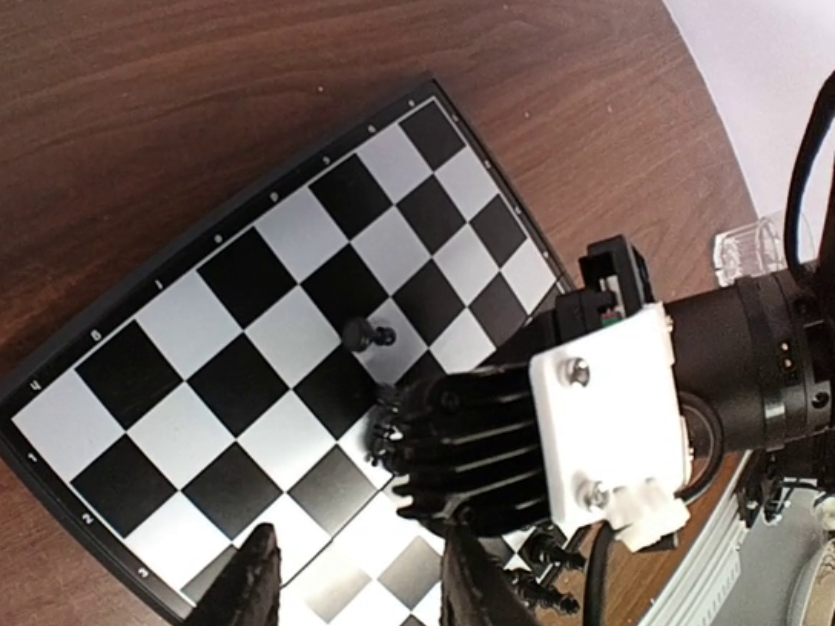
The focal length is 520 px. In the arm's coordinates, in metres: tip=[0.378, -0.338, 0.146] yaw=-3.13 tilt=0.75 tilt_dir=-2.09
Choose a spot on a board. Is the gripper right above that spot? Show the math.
Board: at (195, 411)
Where the gripper would land: (238, 463)
Offset right in the picture ≈ -0.018 m
Offset up in the picture ≈ 0.021 m
Picture right, in the arm's axes = (cos(yaw), sin(yaw)) = (cos(-3.13), sin(-3.13)) = (-1.000, -0.012)
Picture up, in the arm's axes = (-sin(yaw), cos(yaw)) = (0.012, -1.000)
Move = offset right * picture right + offset up * picture up = -0.018 * (-1.000, -0.012) + 0.021 * (0.012, -1.000) = (0.018, -0.021) m
New position = tip + move = (0.378, -0.338) + (0.018, -0.021) = (0.396, -0.359) m
Distance to move = sqrt(0.018^2 + (-0.021)^2) = 0.028 m
Lined up (within 0.02 m)? 0.028 >= 0.02, so no
